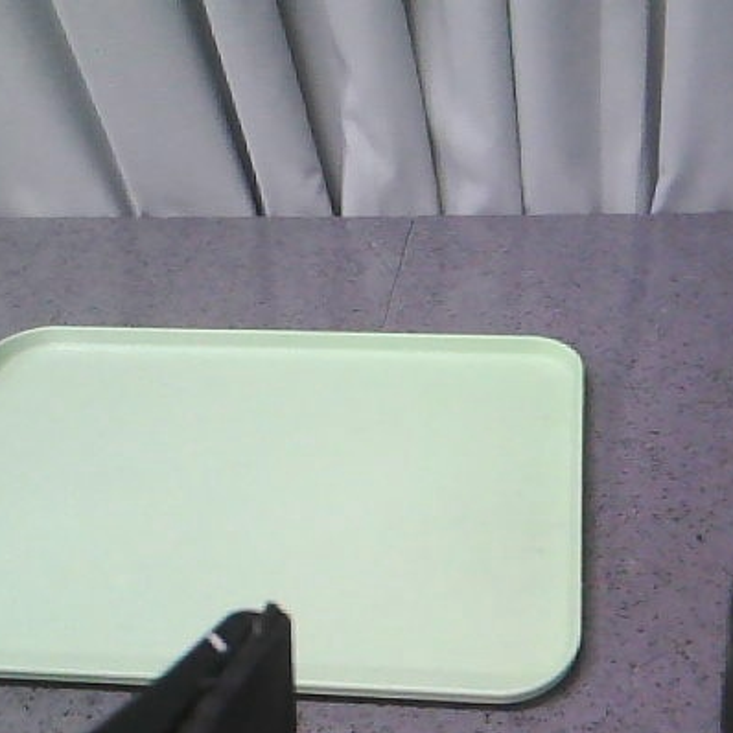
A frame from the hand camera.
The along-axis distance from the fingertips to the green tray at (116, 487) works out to 34 cm.
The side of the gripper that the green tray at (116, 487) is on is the left.
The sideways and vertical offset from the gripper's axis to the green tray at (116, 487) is 20 cm left and 13 cm down.
